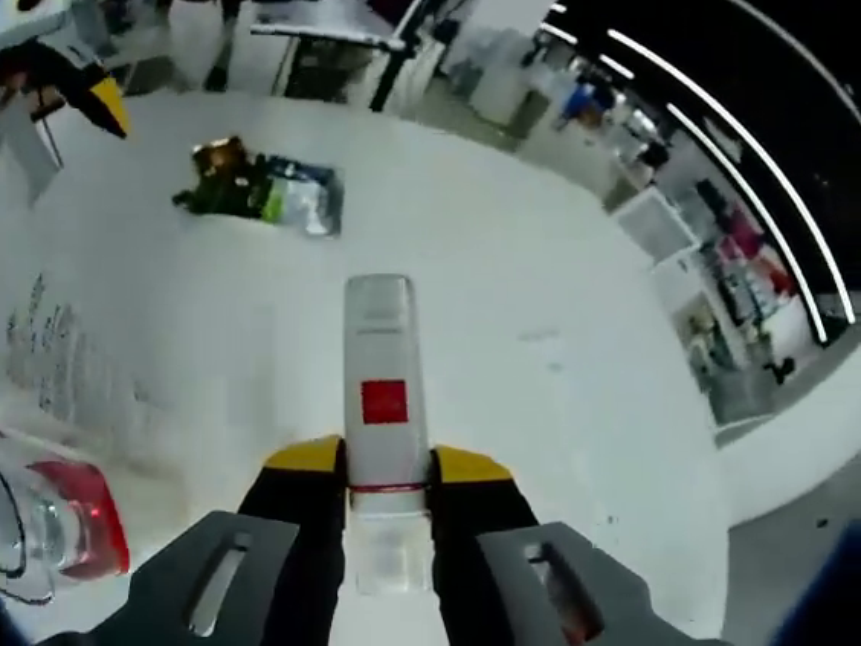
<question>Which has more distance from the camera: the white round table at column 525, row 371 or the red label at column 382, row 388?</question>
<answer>white round table</answer>
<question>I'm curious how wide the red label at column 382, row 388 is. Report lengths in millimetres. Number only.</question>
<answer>14</answer>
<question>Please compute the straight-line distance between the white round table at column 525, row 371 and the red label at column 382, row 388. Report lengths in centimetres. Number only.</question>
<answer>25.3</answer>
